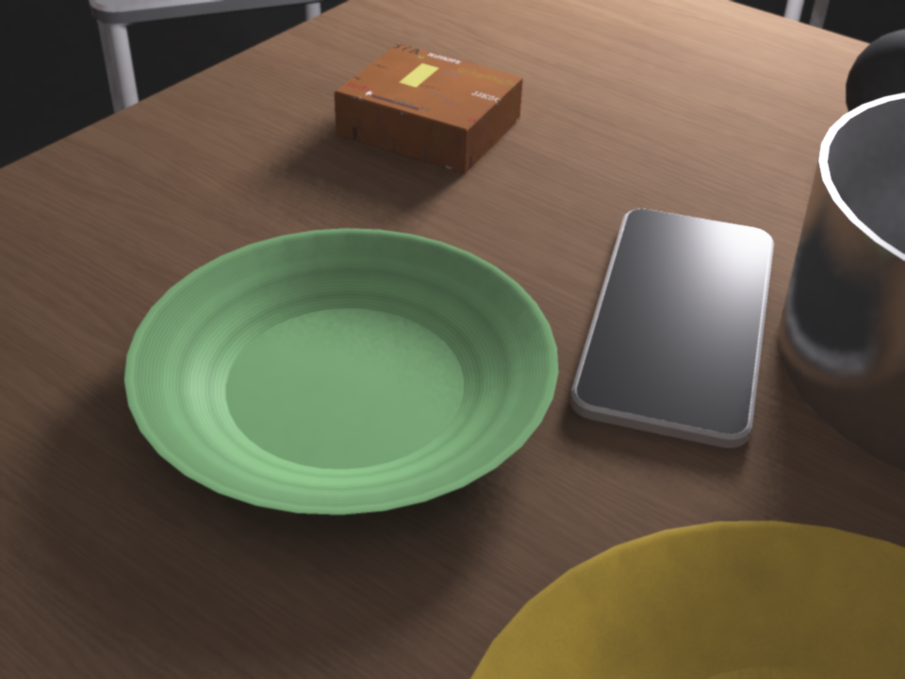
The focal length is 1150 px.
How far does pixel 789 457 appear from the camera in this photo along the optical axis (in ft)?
1.576

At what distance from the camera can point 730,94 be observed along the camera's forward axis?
2.366 feet

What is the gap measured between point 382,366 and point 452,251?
0.073m

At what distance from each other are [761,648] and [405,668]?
12.4 centimetres

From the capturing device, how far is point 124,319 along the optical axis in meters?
0.538

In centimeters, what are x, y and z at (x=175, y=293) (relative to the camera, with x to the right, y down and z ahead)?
(-12.5, -2.1, 51.9)

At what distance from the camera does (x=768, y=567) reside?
41.5cm

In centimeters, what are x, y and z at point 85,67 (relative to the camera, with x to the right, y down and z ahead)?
(-79.4, -58.8, 248.3)

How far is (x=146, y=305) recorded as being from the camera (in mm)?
546

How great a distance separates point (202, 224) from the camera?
1.961ft

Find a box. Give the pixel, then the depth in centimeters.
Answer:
(428,107), 64.1 centimeters

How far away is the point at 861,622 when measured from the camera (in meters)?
0.404

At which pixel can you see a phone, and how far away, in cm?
(678, 329), 53.0 cm

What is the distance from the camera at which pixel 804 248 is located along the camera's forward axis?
0.495 m

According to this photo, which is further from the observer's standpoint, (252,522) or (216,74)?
(216,74)

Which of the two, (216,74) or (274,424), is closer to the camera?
(274,424)

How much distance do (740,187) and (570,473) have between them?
0.247 meters

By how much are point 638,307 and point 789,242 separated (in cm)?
11.2

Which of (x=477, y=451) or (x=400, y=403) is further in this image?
(x=400, y=403)
